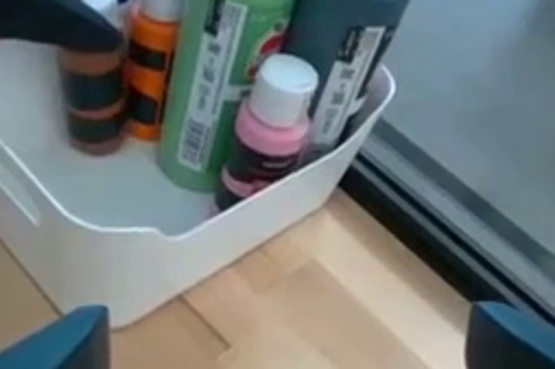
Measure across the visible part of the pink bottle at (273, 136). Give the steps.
Actual span: about 3.2 cm
Endpoints: (236, 126), (304, 145)
Span in pixels = sqrt((304 - 236)^2 + (145 - 126)^2) = 71 px
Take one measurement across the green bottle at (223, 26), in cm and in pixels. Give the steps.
Actual span: about 4.5 cm
Endpoints: (184, 19), (283, 38)
Span in pixels = sqrt((283 - 184)^2 + (38 - 19)^2) = 101 px
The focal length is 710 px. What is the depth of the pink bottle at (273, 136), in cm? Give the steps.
Depth = focal length * actual span / span in pixels = 710 * 3.2 / 71 = 32.0 cm
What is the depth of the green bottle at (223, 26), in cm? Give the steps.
Depth = focal length * actual span / span in pixels = 710 * 4.5 / 101 = 31.6 cm
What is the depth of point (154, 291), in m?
0.31
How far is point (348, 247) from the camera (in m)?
0.39
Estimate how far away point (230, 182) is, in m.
0.35
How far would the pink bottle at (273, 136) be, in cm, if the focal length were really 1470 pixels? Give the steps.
Depth = focal length * actual span / span in pixels = 1470 * 3.2 / 71 = 66.3 cm
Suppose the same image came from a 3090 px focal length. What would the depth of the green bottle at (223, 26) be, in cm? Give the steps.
Depth = focal length * actual span / span in pixels = 3090 * 4.5 / 101 = 137.7 cm
